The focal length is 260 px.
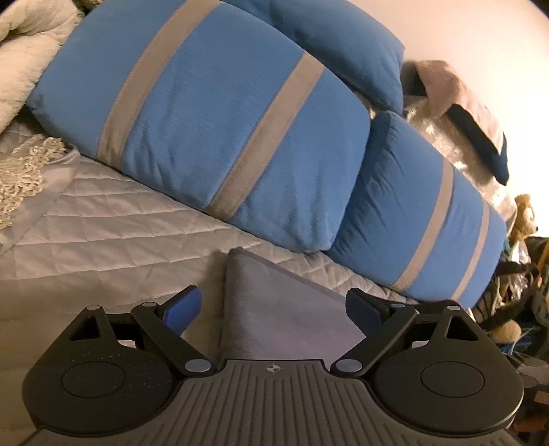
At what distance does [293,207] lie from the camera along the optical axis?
1.289 feet

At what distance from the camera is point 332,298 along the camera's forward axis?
301mm

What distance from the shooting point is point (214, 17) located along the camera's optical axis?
28.1 cm

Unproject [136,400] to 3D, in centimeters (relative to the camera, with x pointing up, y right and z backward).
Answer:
(-4.1, -3.3, -4.5)

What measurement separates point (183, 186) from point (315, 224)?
21.4cm

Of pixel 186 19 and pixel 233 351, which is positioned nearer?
pixel 233 351

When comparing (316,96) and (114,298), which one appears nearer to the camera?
(114,298)

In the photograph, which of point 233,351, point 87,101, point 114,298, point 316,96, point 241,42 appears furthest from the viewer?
point 316,96

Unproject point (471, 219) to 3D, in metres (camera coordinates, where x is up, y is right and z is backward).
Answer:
(0.030, 0.488, -0.485)

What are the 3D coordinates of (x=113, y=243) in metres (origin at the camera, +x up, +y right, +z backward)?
(-0.013, -0.177, -0.245)

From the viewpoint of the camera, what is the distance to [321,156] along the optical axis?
1.267 ft

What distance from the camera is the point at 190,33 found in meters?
0.27

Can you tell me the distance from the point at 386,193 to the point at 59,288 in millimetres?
492

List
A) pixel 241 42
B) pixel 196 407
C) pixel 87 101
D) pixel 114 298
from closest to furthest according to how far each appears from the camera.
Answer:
pixel 196 407 < pixel 114 298 < pixel 87 101 < pixel 241 42

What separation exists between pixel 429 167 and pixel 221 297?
18.06 inches

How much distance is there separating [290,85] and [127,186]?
28.8 cm

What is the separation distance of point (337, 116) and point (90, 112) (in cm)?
38.7

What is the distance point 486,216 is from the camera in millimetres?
506

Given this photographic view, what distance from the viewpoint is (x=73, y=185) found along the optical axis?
0.862 ft

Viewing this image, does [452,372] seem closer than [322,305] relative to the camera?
Yes

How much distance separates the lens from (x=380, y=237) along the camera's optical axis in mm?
447

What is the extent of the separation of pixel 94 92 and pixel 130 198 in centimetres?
16.8

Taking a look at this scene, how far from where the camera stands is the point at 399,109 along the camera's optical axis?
1.581ft
